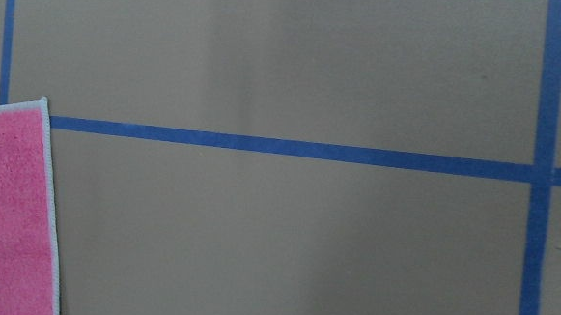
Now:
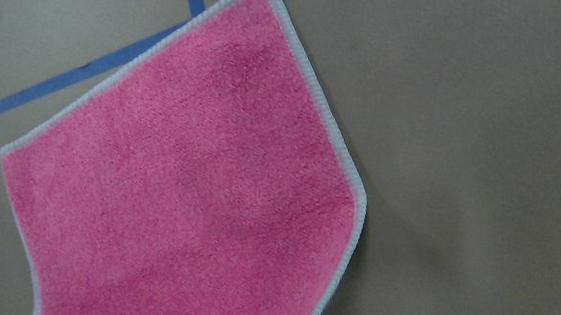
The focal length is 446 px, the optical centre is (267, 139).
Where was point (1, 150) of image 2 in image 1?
out of view
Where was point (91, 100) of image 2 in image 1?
out of view
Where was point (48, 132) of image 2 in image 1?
out of view
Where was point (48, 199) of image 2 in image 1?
out of view
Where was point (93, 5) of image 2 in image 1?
out of view
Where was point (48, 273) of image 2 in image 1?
out of view
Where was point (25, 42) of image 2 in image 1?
out of view
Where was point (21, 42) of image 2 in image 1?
out of view
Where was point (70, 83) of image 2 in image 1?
out of view
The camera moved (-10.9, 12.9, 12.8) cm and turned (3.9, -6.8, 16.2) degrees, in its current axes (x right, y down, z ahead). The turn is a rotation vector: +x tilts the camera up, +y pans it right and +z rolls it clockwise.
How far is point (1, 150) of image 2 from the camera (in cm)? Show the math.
Match in image 1: out of view, so can't triangulate
Depth ≈ 33.0 cm
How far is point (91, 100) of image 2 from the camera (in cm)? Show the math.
Match in image 1: out of view, so can't triangulate
Depth ≈ 28.9 cm
